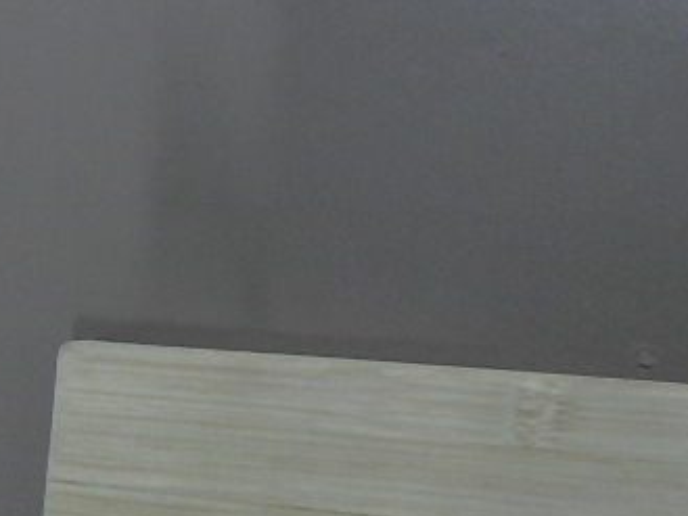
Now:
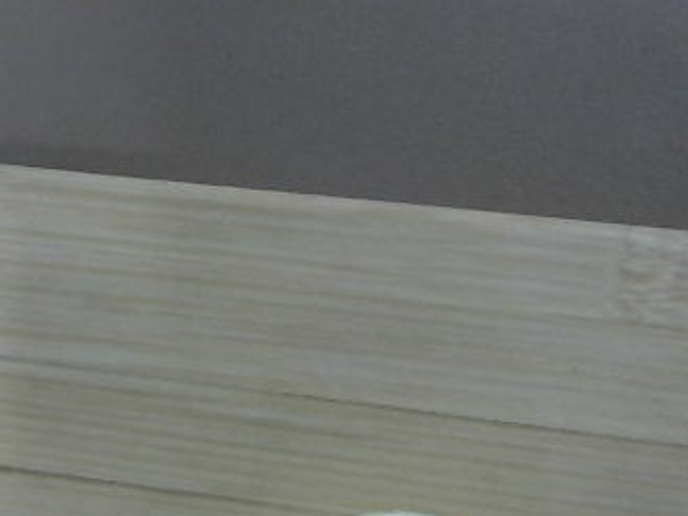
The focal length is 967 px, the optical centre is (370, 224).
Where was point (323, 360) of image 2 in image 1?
[306, 480]
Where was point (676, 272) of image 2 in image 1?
[557, 409]
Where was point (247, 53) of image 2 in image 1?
[250, 248]
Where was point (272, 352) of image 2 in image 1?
[271, 475]
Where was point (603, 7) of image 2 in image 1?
[506, 205]
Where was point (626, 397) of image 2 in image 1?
[524, 503]
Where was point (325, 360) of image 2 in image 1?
[308, 480]
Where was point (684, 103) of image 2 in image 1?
[570, 275]
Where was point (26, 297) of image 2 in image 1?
[96, 439]
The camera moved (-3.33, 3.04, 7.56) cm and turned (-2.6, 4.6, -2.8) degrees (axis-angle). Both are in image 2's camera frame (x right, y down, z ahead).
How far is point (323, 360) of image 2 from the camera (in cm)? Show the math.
In image 1: (306, 480)
Lens distortion: small
Corrected for the turn = (306, 480) rotated by (2.6, -4.6, 2.8) degrees = (217, 430)
Shift in x = 217 - 323 = -106 px
Pixels from centre = 217 - 370 = -153 px
Depth = (focal length * move right - pixels from centre * move ahead) / shift = (967 * (-3.33) - (-153) * 7.56) / (-106) = (-3220.11 - (-1156.68)) / (-106) = -2063.43 / (-106) = 19.5 cm
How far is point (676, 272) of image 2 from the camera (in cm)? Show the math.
In image 1: (557, 409)
Lens distortion: small
Corrected for the turn = (557, 409) rotated by (2.6, -4.6, 2.8) degrees = (468, 369)
Shift in x = 468 - 676 = -208 px
Pixels from centre = 468 - 370 = 98 px
Depth = (focal length * move right - pixels from centre * move ahead) / shift = (967 * (-3.33) - 98 * 7.56) / (-208) = (-3220.11 - 740.88) / (-208) = -3960.99 / (-208) = 19.0 cm
